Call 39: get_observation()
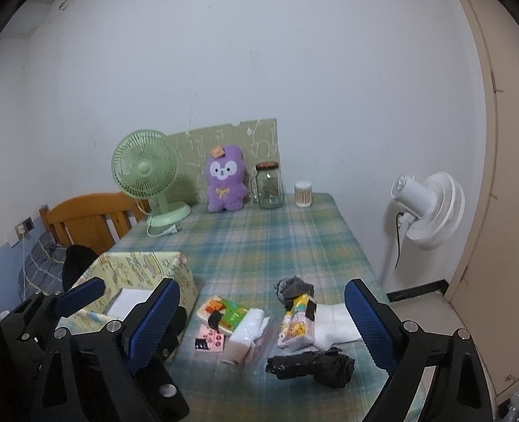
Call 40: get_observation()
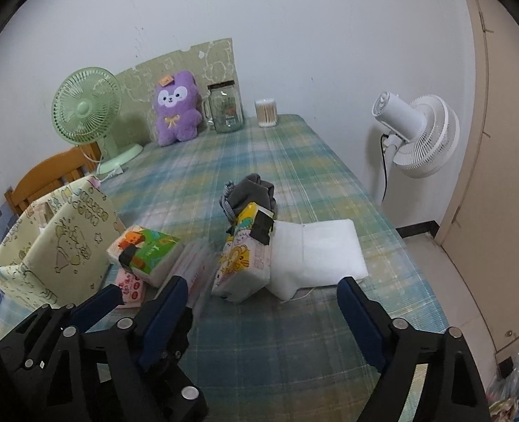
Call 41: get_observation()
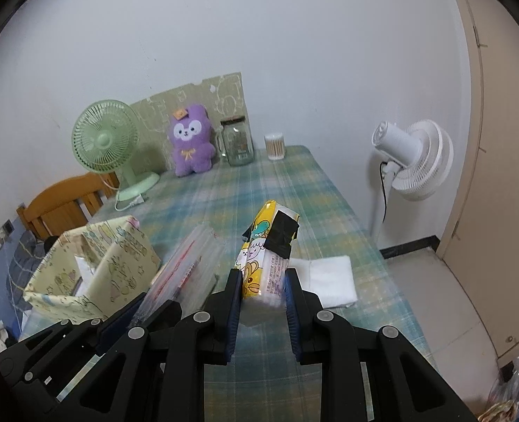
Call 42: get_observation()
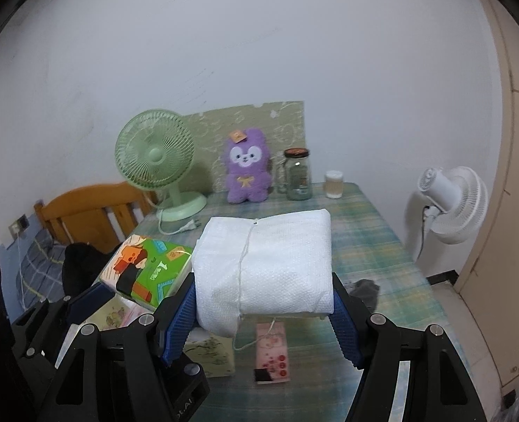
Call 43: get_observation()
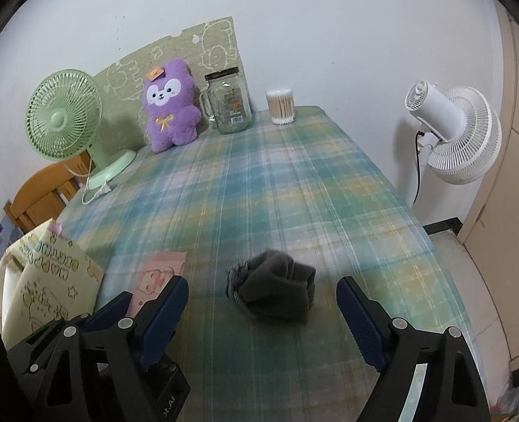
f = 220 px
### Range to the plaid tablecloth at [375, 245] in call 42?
Approximately 0.401 m

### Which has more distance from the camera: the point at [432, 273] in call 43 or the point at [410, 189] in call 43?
The point at [410, 189] in call 43

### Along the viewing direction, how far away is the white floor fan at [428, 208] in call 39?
Approximately 0.555 m

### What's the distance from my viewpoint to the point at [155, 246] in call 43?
Approximately 0.227 m

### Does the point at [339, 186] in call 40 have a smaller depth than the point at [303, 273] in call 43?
No

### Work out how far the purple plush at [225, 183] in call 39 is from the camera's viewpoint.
Approximately 0.683 m

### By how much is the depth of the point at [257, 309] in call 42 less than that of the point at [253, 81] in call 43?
0.376 m

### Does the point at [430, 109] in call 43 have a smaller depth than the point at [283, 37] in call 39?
Yes

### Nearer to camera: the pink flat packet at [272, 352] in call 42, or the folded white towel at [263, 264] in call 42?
The folded white towel

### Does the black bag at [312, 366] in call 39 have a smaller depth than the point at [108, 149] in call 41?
Yes

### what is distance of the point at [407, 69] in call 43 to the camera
Approximately 0.413 m

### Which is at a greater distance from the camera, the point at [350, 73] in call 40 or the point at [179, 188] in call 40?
The point at [350, 73] in call 40

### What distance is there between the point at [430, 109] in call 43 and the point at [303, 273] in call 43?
Approximately 0.491 m

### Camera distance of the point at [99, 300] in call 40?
Approximately 0.113 m

